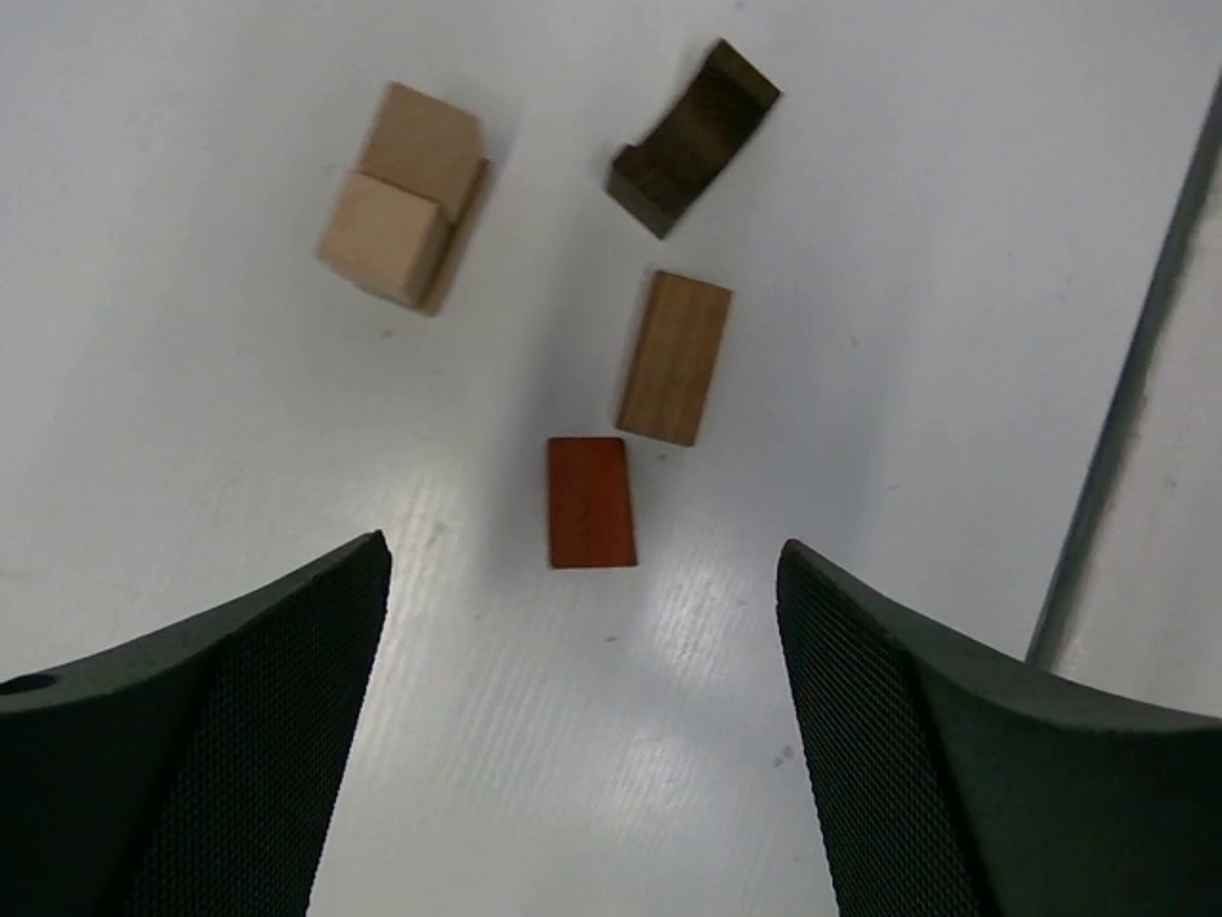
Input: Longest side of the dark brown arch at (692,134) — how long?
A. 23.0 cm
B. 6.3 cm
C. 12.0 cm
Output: B
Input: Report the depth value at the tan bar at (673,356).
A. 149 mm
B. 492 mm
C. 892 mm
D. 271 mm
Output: D
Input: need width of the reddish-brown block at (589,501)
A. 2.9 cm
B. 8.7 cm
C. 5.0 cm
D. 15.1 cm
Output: A
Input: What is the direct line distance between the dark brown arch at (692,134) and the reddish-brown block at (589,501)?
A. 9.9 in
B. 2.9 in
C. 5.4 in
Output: C
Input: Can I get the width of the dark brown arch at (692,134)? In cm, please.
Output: 2.8 cm
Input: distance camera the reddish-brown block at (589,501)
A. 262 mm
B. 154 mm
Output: A
